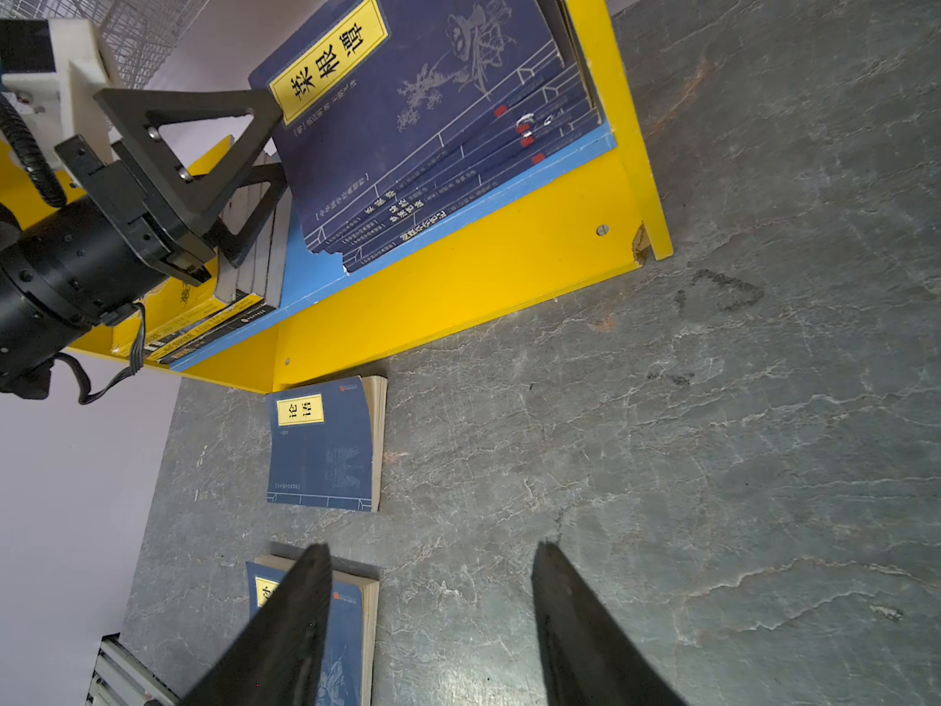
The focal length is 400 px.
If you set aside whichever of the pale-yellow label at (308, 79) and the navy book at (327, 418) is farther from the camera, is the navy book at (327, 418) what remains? no
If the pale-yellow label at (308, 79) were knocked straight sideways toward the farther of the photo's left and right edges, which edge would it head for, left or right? right
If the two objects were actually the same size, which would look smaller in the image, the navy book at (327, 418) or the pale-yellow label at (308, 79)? the navy book
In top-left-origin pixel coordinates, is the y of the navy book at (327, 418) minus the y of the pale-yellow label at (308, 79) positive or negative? positive
